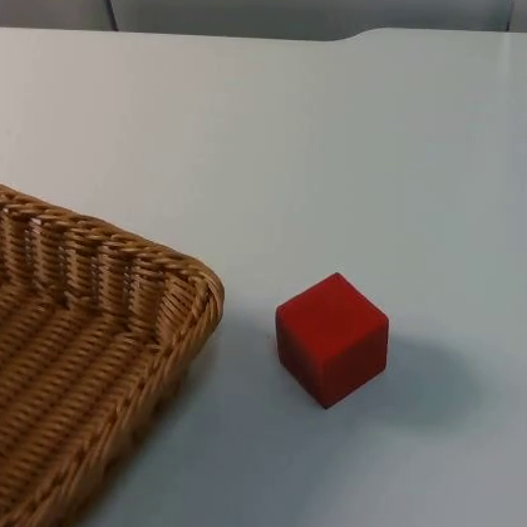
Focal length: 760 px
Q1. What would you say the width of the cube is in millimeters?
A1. Looks like 70 millimetres.

